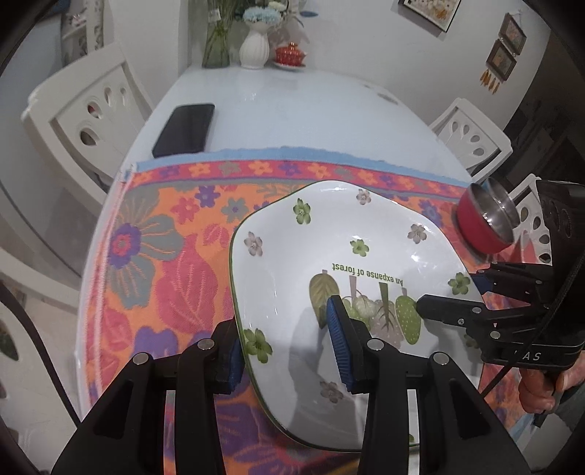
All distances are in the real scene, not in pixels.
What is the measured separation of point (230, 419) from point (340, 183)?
0.657ft

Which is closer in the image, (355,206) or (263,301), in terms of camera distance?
(263,301)

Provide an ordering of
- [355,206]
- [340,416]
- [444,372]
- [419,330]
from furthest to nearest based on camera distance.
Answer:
[355,206] → [419,330] → [340,416] → [444,372]

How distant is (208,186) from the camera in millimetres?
229

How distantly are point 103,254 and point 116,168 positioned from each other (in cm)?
24.8

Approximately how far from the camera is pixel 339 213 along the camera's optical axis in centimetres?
17.1

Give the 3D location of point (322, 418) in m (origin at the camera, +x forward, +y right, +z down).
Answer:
(0.083, 0.016, 0.084)

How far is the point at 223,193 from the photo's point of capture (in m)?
0.227

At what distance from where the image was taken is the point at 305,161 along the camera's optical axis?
28.4 centimetres

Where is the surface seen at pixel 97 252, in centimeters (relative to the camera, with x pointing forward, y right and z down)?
(16.4, -19.4, 0.9)

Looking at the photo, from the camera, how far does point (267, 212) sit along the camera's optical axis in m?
0.141

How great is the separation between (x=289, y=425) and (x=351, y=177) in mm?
287

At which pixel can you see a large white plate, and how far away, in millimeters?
(310, 238), 158 millimeters

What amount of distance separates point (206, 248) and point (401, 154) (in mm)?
394

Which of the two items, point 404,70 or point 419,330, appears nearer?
point 419,330

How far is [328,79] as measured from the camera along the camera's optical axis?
59.9 centimetres

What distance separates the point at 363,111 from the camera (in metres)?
0.475

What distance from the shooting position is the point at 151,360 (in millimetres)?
64

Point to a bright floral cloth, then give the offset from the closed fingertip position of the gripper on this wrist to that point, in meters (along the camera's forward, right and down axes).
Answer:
(164, 255), offset (0.046, -0.111, -0.024)
